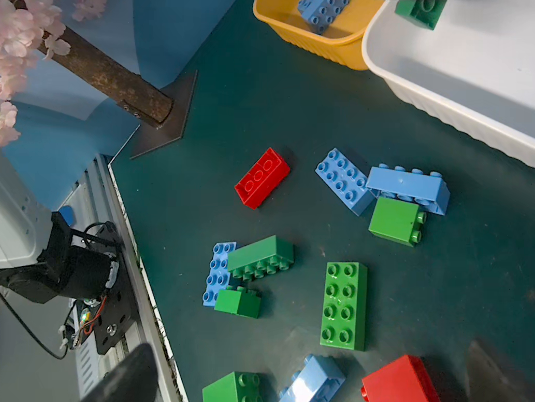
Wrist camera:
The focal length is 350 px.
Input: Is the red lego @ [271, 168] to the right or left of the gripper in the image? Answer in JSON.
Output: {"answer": "left"}
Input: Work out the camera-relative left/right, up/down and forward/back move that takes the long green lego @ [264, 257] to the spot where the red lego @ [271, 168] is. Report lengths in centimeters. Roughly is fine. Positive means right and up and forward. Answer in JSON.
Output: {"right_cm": 0, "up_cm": 8, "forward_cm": 6}
